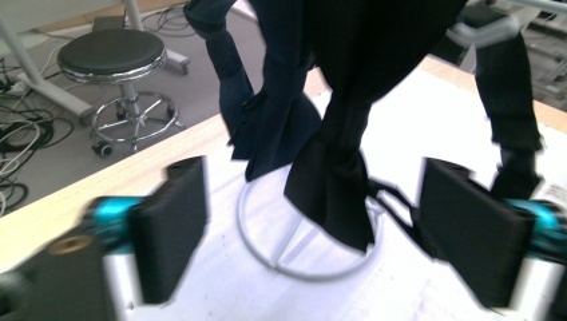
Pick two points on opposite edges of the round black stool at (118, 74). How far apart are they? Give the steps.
Actual span: about 39.1 cm
Edges: (101, 31), (145, 138)
Apparent span = sqrt((145 - 101)^2 + (138 - 31)^2) = 116 px
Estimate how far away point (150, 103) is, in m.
1.217
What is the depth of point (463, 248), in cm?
7.5
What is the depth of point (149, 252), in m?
0.071
